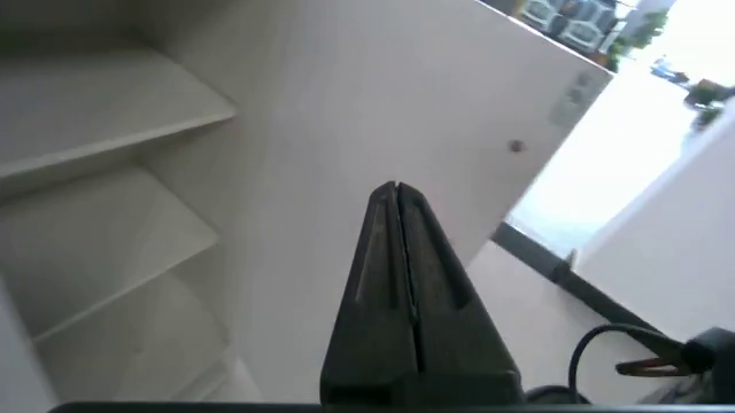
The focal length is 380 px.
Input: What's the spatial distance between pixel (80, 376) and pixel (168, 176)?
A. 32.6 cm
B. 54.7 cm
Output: A
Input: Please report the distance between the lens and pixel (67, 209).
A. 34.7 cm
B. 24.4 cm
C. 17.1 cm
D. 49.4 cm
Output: D
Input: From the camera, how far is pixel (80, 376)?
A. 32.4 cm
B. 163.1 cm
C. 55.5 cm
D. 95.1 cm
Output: C
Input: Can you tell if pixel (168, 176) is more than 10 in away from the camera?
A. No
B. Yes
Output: B
